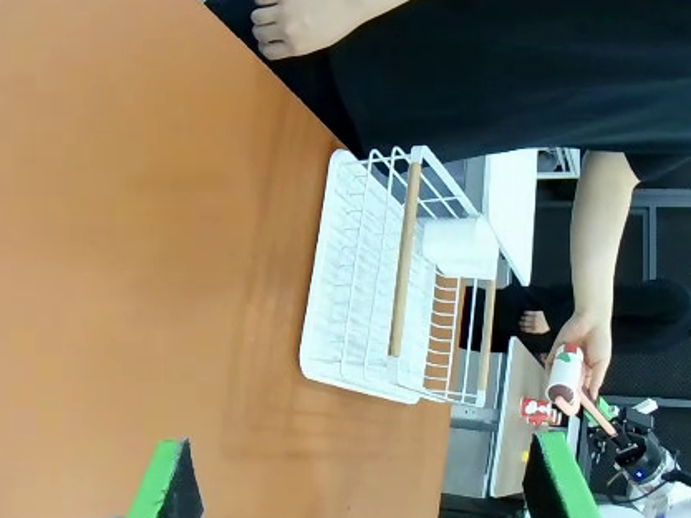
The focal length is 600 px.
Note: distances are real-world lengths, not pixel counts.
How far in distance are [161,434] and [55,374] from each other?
0.448ft

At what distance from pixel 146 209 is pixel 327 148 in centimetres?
33.9

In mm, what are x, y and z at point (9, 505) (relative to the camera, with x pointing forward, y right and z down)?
(368, -249, 179)

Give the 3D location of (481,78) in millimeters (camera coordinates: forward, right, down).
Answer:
(725, 171, -230)

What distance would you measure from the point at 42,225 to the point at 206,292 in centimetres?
20.2

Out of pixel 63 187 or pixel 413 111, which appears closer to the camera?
pixel 63 187

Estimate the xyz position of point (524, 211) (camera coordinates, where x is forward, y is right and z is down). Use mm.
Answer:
(1711, 525, -144)

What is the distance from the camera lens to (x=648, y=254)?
3442mm

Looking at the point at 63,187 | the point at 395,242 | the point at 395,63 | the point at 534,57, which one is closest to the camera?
the point at 63,187

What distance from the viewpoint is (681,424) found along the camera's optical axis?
3.043m

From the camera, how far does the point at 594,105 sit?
71.1 cm

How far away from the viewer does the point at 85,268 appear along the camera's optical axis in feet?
1.464

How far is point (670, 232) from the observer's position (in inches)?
134.07

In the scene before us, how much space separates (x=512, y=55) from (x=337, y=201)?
0.301 metres

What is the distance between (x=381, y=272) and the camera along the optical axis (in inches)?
37.02

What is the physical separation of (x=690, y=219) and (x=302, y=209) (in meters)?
3.449

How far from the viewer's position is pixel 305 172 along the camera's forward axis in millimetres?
742

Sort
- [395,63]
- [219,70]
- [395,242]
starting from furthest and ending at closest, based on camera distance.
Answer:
1. [395,242]
2. [395,63]
3. [219,70]

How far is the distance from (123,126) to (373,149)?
17.86 inches

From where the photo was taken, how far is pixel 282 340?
0.699 m

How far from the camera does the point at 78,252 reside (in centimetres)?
44.1

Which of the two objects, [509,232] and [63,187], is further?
[509,232]

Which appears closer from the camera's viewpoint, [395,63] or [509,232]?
[395,63]
